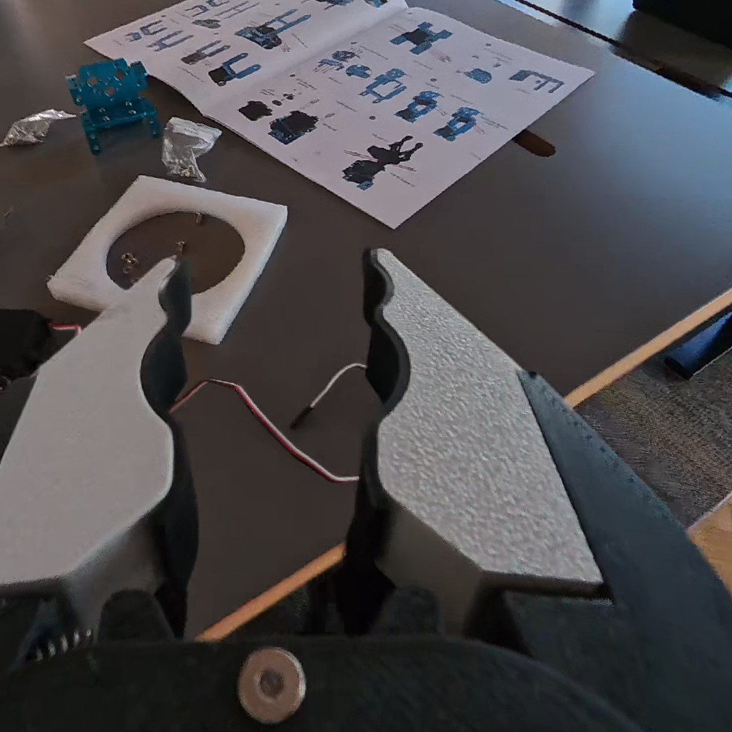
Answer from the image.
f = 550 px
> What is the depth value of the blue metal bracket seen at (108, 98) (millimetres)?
390 millimetres
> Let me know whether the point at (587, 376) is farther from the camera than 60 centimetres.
no
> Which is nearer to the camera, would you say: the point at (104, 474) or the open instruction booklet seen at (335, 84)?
the point at (104, 474)
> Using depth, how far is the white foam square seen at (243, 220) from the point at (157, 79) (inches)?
8.5 inches
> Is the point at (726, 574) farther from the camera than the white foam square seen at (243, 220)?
yes
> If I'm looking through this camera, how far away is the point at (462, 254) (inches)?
14.5 inches
